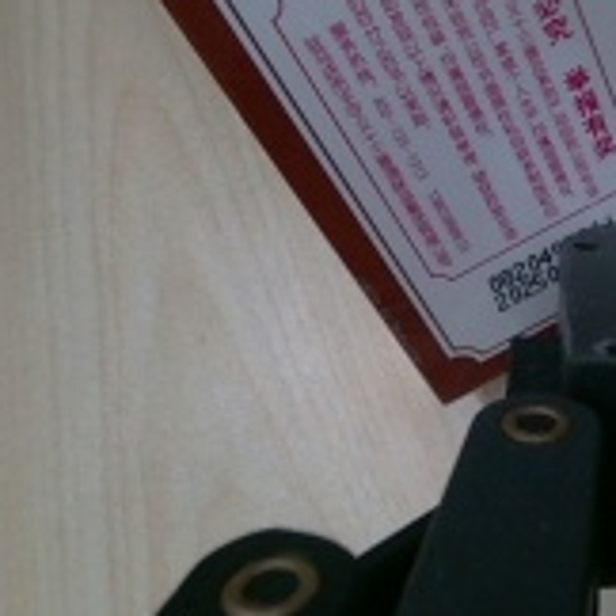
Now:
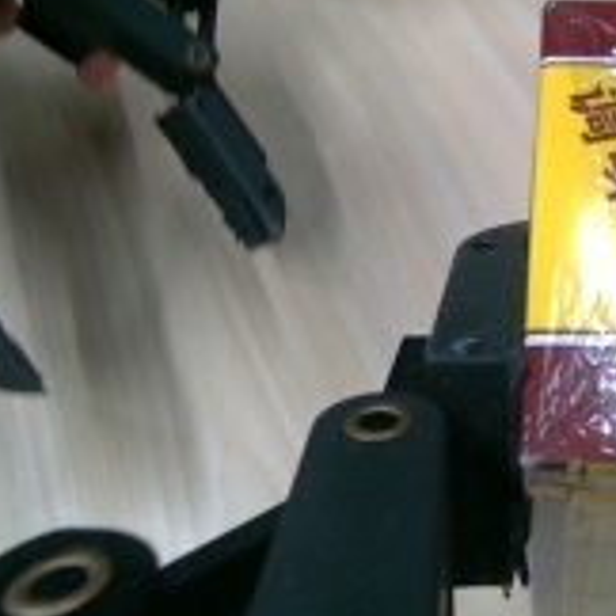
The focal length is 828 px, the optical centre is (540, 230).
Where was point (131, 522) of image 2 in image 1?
[11, 24]
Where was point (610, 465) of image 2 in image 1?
moved
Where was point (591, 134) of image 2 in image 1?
out of view
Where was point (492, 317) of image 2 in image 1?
on the gripper
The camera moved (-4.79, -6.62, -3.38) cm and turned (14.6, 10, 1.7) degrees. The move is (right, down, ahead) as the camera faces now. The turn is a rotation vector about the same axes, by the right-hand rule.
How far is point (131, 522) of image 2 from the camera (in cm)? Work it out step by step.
Match in image 1: (11, 24)
Lens distortion: small
With the camera's turn undone = (11, 24) rotated by (-14.6, -10, -1.7) degrees = (-203, 246)
Disparity in x = -203 − 131 = -334 px
Pixels from centre = -203 − 540 = -743 px
Depth = (focal length × move right − pixels from centre × move ahead) ÷ disparity = (828 × (-4.79) − (-743) × (-3.38)) ÷ (-334) = (-3966.12 − 2511.34) ÷ (-334) = -6477.46 ÷ (-334) = 19.4 cm
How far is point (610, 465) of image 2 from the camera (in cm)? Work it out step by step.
Match in image 1: it moved, so can't triangulate
Depth ≈ 6.5 cm
